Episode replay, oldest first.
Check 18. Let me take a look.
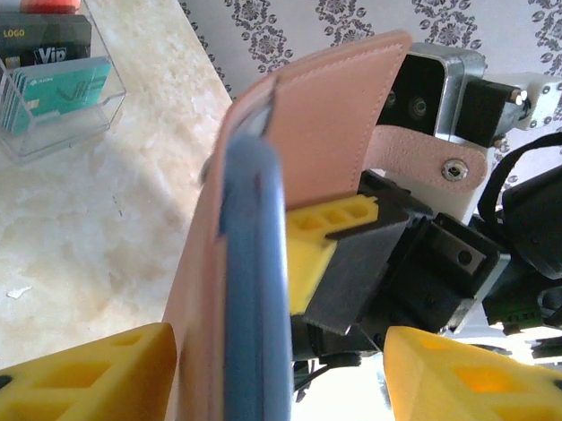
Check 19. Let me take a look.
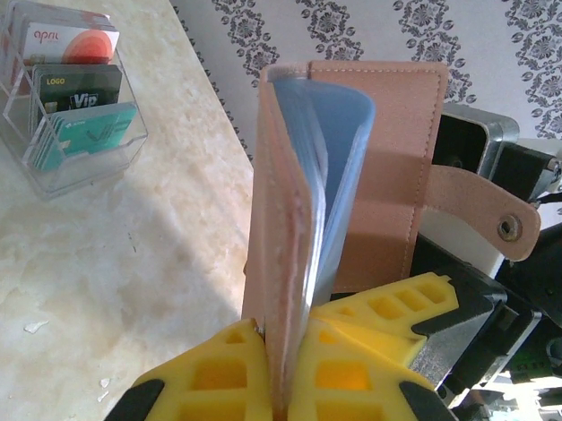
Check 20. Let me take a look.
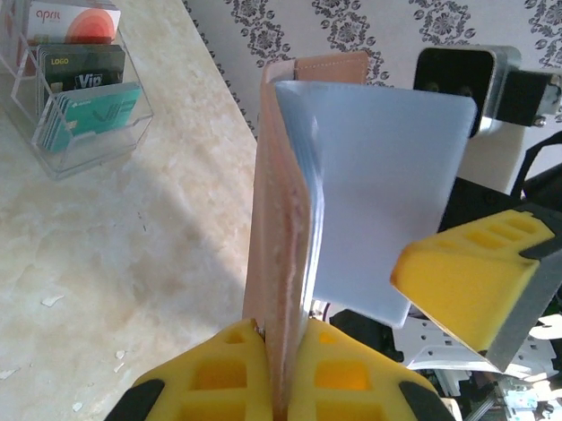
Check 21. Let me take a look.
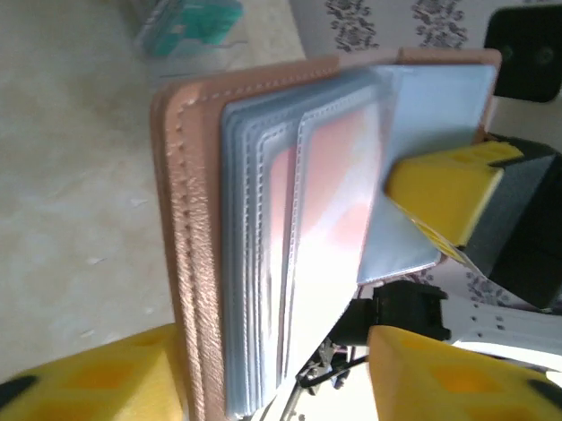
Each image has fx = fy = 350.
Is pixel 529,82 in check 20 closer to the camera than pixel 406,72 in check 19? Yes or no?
No

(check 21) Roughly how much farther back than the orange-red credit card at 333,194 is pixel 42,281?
9.1cm

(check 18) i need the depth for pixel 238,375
6.0cm

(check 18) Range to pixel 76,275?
28.4cm

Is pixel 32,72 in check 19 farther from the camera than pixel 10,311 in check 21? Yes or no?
Yes

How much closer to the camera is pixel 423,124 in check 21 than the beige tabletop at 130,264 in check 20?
19.0cm

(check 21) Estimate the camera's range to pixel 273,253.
8.0cm

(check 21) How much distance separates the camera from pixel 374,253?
15.2cm

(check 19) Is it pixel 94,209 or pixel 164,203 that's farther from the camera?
Pixel 164,203

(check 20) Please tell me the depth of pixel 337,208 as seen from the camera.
13.5cm

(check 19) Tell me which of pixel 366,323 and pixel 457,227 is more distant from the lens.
Pixel 457,227

